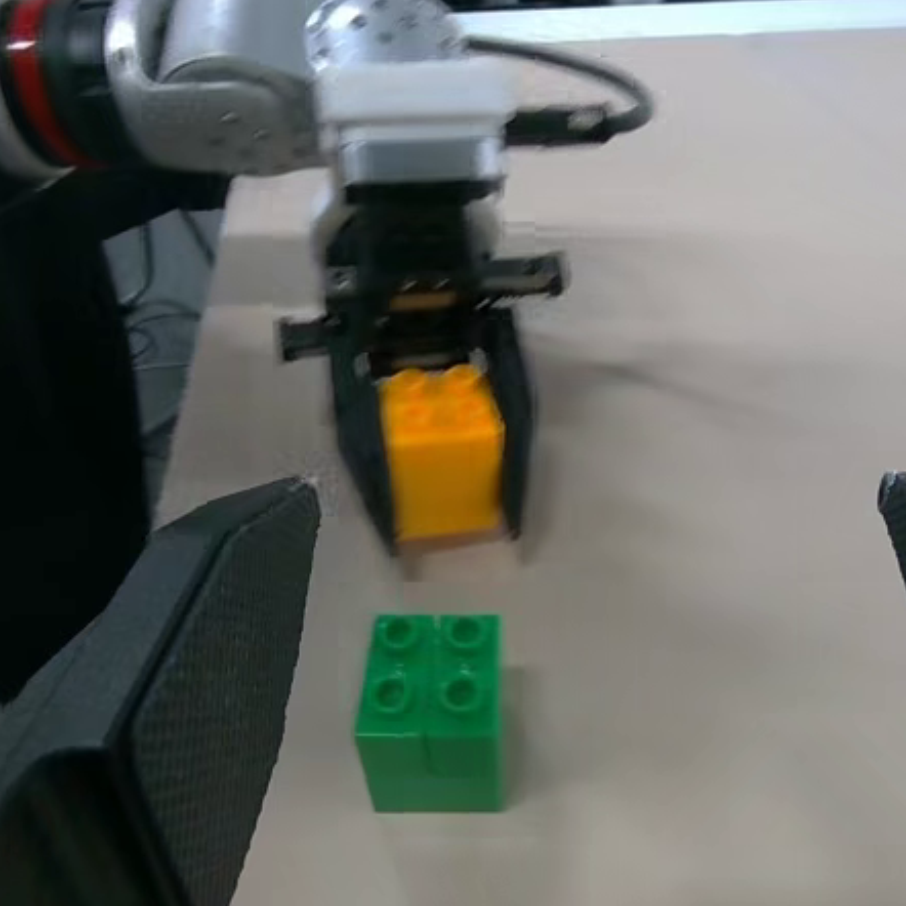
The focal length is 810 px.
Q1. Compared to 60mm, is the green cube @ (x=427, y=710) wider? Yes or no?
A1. no

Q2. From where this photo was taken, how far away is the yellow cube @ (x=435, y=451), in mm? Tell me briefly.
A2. The camera sees the yellow cube @ (x=435, y=451) at a depth of 227mm.

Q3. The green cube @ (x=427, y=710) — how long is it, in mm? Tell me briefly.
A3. The span of the green cube @ (x=427, y=710) along its longest direction is 44mm.

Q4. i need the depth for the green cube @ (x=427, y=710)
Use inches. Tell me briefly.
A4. The camera sees the green cube @ (x=427, y=710) at a depth of 6.6in.

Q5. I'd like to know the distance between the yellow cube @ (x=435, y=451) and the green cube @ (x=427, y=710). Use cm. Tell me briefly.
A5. Taking depth into account, the yellow cube @ (x=435, y=451) and the green cube @ (x=427, y=710) are 7.8cm apart.

